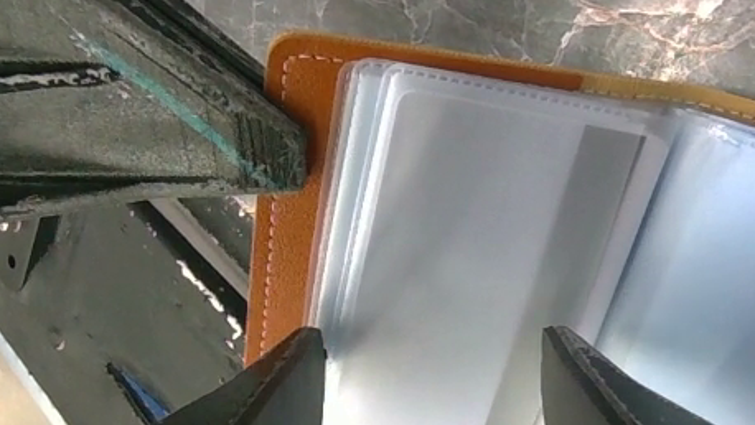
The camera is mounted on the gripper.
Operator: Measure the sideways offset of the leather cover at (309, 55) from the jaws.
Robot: Looks like 2.1 cm left.
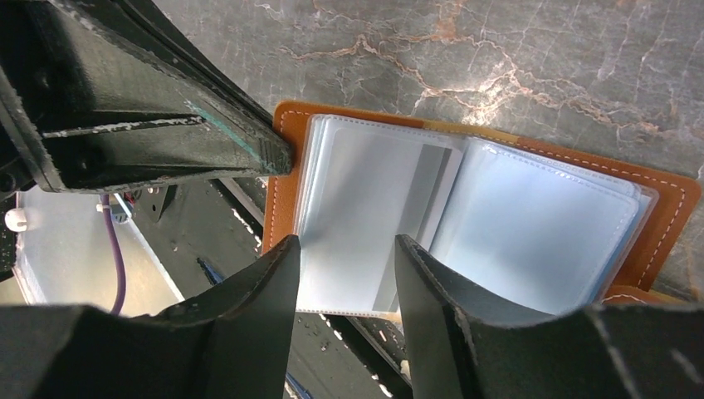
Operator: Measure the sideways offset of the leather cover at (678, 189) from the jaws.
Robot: Looks like 11.0 cm right.
